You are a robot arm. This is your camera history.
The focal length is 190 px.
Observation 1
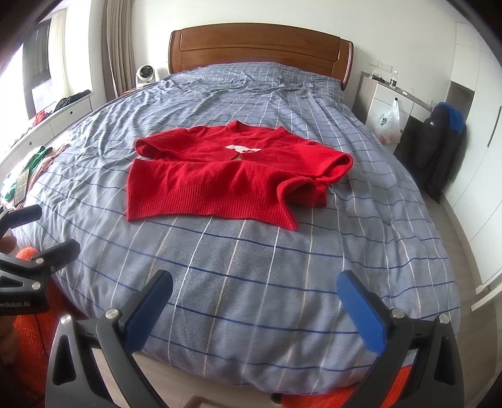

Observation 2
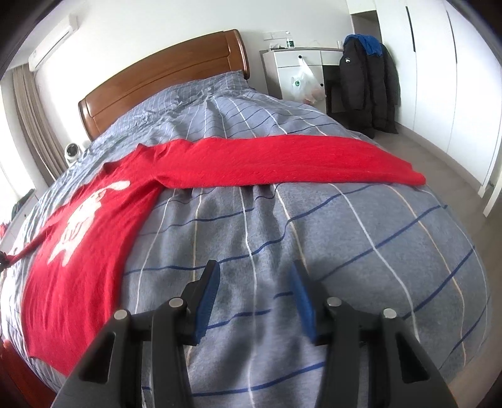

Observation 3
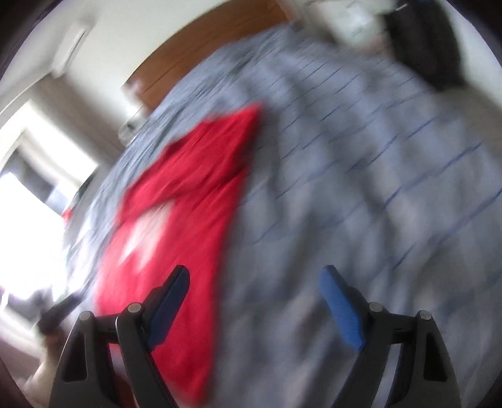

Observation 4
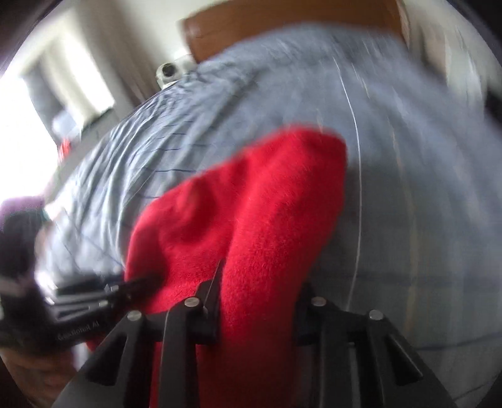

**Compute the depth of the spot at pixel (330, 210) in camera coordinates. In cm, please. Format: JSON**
{"result_cm": 11}

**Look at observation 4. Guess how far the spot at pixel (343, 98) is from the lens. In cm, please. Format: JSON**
{"result_cm": 27}

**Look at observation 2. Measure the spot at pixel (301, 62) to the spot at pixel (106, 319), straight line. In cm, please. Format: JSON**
{"result_cm": 173}

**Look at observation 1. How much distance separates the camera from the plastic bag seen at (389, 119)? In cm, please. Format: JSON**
{"result_cm": 112}

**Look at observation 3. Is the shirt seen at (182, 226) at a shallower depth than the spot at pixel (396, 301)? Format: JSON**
{"result": false}

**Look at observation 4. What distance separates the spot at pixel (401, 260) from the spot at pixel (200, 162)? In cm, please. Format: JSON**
{"result_cm": 25}

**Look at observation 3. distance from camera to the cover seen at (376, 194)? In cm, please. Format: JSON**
{"result_cm": 13}

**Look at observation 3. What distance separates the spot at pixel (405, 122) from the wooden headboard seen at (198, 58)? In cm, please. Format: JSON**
{"result_cm": 180}

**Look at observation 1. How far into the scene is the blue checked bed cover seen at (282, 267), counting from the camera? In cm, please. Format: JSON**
{"result_cm": 24}

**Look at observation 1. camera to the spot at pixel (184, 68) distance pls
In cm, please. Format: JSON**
{"result_cm": 148}

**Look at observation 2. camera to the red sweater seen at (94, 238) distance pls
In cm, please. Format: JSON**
{"result_cm": 20}

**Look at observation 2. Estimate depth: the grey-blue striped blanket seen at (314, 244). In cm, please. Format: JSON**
{"result_cm": 13}

